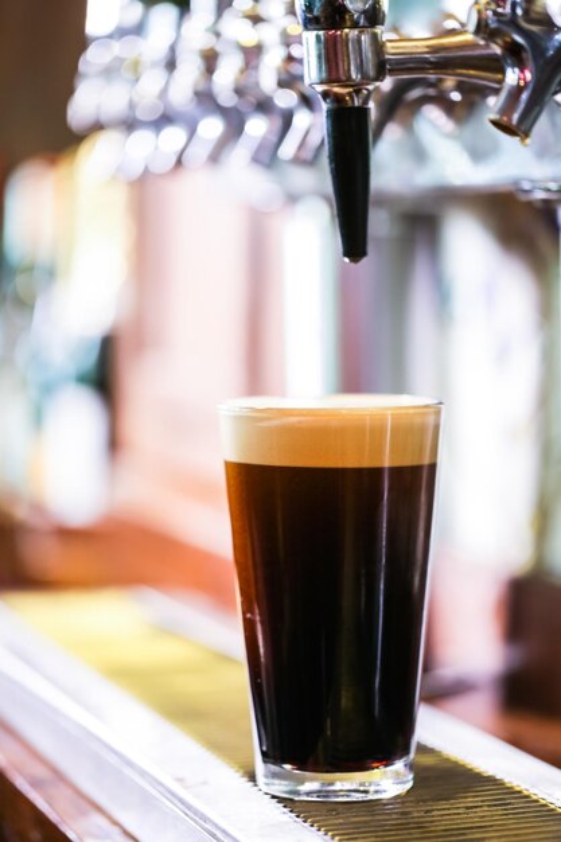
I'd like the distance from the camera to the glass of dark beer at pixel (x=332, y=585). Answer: That's 80 cm.
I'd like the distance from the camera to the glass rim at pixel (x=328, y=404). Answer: That's 82 cm.
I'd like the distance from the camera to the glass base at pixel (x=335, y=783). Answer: That's 81 cm.
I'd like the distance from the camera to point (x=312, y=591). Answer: That's 80 cm.
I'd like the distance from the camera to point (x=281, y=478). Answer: That's 80 cm.
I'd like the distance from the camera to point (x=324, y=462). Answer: That's 79 cm.
